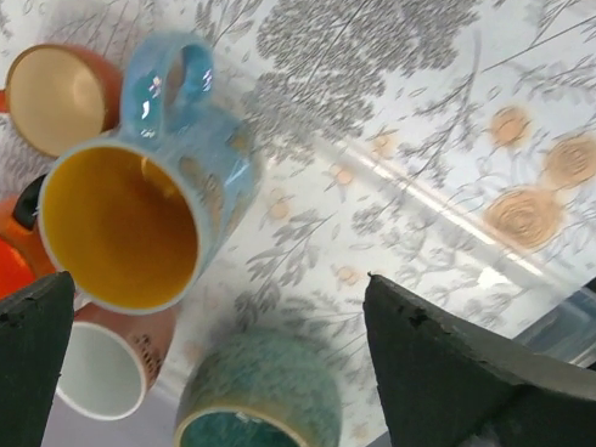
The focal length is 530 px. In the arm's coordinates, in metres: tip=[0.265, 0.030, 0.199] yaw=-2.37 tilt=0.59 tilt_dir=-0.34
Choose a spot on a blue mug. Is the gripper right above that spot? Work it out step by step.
Blue mug: at (155, 197)
Spot straight below the gripper: (305, 150)
Offset right in the image ≈ -0.093 m
Offset up in the image ≈ -0.034 m
Image right, in the arm's axes = (cos(yaw), sin(yaw)) = (cos(-2.37), sin(-2.37)) = (-0.717, -0.697)
Image up, in the arm's axes = (-sin(yaw), cos(yaw)) = (0.697, -0.717)
Move = offset right × image right + offset up × image up = -0.093 × (-0.717, -0.697) + (-0.034) × (0.697, -0.717) = (0.043, 0.089) m
Goal = tip + move = (0.265, 0.030) + (0.043, 0.089) = (0.308, 0.119) m
Length of the move = √(0.043² + 0.089²) = 0.099 m
Lined up (within 0.02 m)? 0.099 ≥ 0.02, so no
